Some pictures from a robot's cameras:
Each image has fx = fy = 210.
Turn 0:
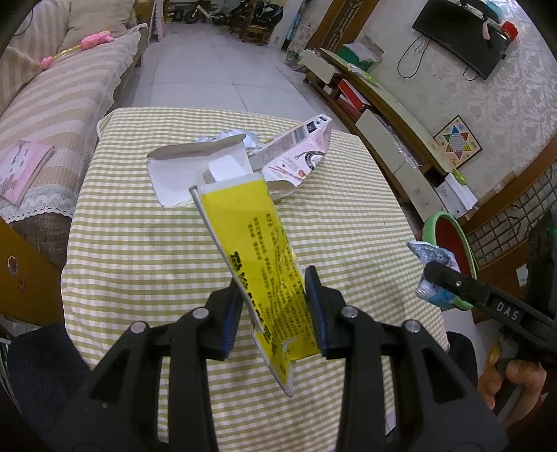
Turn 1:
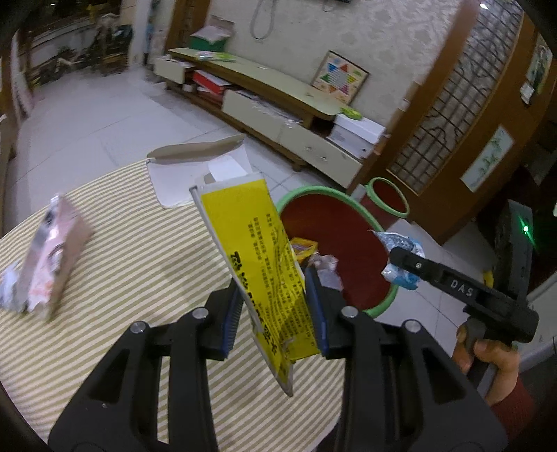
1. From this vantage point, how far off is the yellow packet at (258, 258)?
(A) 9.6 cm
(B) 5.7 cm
(A)
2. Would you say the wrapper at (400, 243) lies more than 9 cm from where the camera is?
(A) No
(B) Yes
(B)
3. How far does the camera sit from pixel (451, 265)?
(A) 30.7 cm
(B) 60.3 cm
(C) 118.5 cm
(C)
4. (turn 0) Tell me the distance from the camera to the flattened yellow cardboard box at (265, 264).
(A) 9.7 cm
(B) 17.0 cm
(A)
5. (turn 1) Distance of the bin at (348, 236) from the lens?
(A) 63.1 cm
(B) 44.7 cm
(B)
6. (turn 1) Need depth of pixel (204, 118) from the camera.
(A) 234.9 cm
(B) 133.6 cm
(B)
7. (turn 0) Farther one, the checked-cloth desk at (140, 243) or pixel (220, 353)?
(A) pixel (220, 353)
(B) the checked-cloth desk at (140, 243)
(B)
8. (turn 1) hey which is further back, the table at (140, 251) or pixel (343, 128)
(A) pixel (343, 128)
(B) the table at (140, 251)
(A)
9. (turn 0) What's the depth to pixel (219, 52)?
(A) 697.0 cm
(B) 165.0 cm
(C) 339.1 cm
(B)
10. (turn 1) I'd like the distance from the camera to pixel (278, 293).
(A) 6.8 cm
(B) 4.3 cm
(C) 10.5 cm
(C)
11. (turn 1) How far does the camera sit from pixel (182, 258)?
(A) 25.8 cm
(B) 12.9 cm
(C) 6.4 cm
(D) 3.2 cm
(A)
